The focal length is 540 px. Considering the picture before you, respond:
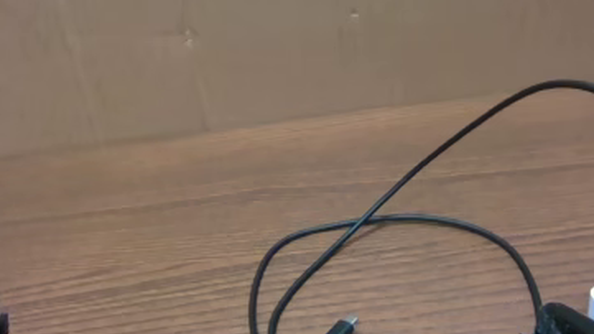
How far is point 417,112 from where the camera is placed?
0.602m

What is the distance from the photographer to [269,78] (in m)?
0.623

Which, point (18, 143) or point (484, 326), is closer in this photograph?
point (484, 326)

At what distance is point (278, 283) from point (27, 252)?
25.1 centimetres

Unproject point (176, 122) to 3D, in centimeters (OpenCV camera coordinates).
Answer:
(-15.0, -5.6, 65.7)

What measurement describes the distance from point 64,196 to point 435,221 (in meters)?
0.387

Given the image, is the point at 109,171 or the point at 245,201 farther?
the point at 109,171

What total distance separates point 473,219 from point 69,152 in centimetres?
50.0

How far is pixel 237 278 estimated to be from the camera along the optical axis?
40.5 cm

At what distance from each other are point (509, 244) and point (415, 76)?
0.889ft

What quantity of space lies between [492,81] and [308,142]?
0.221 m

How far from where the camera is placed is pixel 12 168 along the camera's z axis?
65.8 centimetres

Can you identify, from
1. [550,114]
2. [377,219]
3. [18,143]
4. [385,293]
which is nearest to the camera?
[385,293]

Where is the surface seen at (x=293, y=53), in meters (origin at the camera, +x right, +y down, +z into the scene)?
(-0.004, -0.130, 0.607)

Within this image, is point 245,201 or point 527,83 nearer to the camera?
point 245,201

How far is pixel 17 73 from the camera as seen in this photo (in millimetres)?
642

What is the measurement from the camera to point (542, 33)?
0.578 metres

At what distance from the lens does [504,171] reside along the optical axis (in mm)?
471

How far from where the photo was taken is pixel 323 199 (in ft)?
1.570

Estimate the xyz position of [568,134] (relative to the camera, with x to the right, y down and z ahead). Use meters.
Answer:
(0.252, -0.031, 0.505)

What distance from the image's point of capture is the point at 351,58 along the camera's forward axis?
0.605m

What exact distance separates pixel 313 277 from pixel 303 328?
0.048 metres

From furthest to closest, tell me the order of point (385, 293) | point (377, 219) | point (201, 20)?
point (201, 20)
point (377, 219)
point (385, 293)
